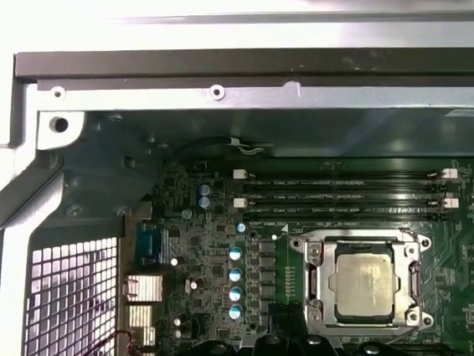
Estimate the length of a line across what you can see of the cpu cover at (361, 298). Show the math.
Actual span ≈ 7.7 cm
Opposite edges: (361, 229), (361, 337)
Span in the image = 337 - 229 = 108 px
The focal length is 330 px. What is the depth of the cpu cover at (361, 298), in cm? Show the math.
Depth = focal length * actual span / span in the image = 330 * 7.7 / 108 = 23.5 cm
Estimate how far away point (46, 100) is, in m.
0.103
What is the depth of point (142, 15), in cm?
28.4
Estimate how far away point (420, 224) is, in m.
0.245
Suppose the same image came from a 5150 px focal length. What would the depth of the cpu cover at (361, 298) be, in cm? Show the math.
Depth = focal length * actual span / span in the image = 5150 * 7.7 / 108 = 367.2 cm
